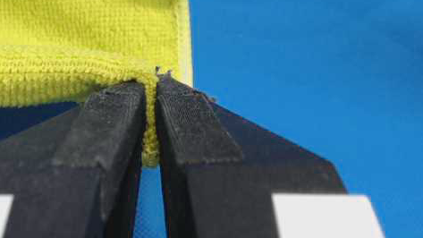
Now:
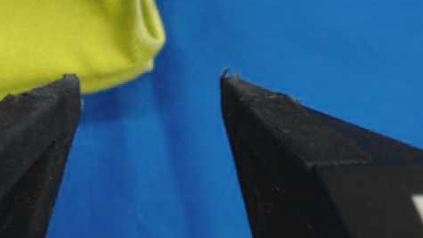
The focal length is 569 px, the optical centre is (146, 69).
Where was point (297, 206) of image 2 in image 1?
on the gripper
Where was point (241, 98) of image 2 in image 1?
on the gripper
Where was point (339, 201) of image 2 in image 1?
on the gripper
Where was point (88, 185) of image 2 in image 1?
out of view
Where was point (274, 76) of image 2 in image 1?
out of view
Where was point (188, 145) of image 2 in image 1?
out of view
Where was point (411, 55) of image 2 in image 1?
out of view
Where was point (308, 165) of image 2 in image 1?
on the gripper
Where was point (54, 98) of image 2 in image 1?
on the gripper
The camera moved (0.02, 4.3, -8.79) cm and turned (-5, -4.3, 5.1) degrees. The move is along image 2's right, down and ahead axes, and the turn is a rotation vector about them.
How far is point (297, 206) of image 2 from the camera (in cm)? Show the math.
In image 1: it moves with the camera, so can't triangulate
Depth ~ 11.0 cm
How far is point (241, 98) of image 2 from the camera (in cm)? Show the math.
In image 1: it moves with the camera, so can't triangulate
Depth ~ 14.4 cm
